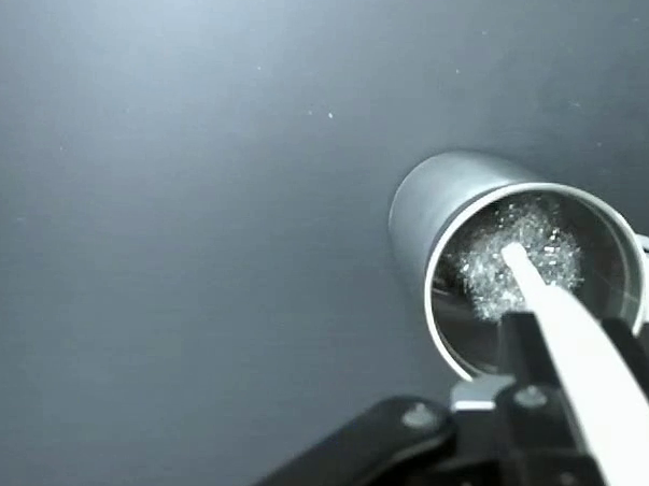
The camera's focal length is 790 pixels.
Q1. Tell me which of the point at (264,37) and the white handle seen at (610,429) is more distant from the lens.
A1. point at (264,37)

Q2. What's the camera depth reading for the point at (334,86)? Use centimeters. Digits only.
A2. 50.5

